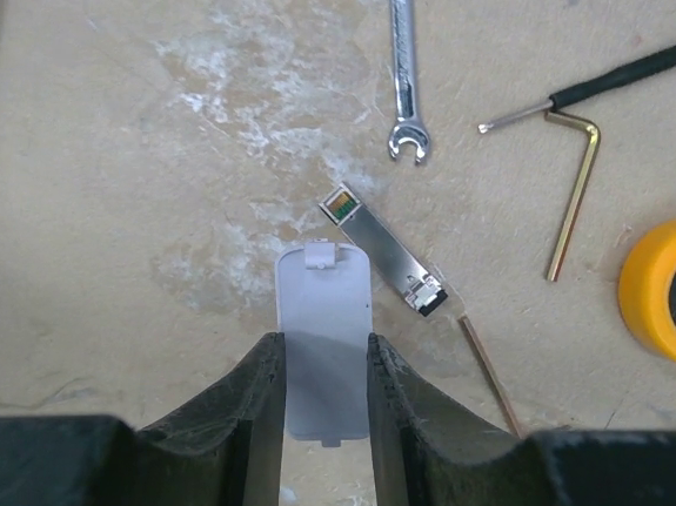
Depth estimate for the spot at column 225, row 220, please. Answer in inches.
8.0 inches
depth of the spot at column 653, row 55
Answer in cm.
17.9 centimeters
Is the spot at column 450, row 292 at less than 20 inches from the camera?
yes
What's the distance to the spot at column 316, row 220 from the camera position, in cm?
20.1 centimeters
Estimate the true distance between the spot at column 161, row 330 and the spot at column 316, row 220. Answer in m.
0.079 meters
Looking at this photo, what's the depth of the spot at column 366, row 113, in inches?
7.7 inches
